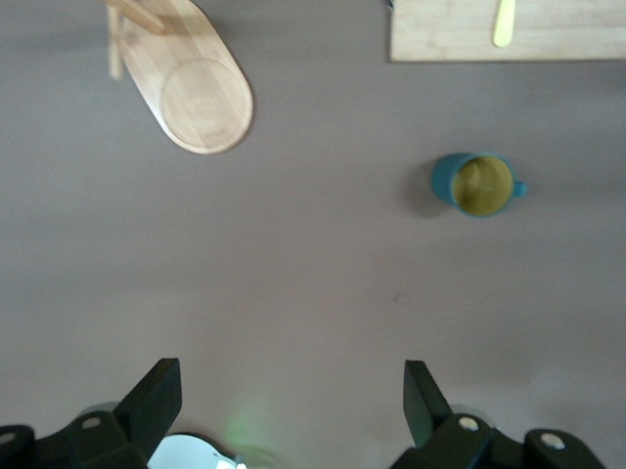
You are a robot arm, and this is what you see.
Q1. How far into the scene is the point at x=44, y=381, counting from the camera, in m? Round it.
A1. The camera is 0.66m from the point at x=44, y=381.

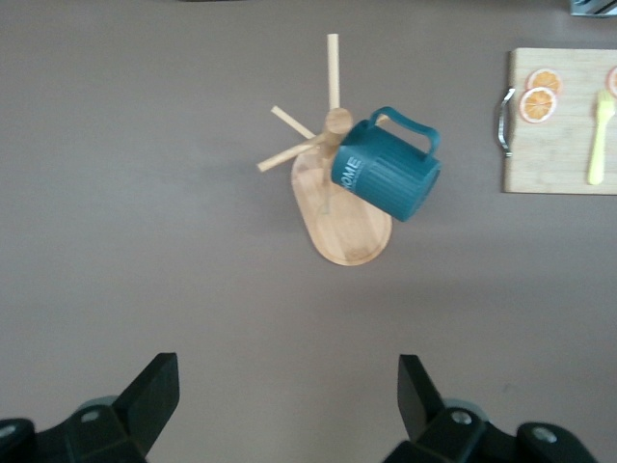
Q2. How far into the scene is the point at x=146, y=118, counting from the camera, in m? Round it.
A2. The camera is 0.62m from the point at x=146, y=118.

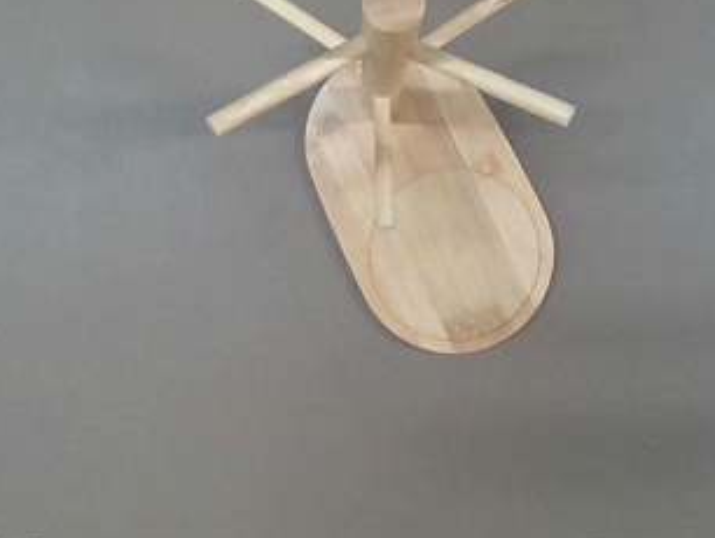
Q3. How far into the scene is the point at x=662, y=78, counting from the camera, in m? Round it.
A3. The camera is 0.63m from the point at x=662, y=78.

